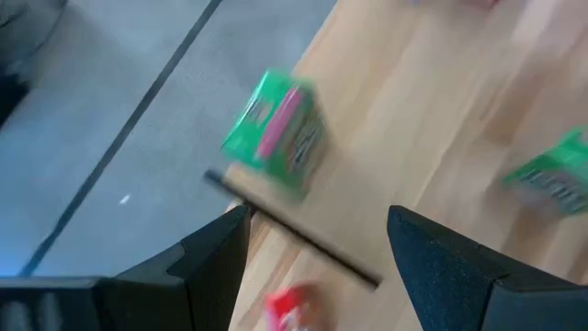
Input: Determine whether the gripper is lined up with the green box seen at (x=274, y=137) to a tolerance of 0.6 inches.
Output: No
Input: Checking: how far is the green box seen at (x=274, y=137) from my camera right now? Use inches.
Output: I'd say 8.0 inches.
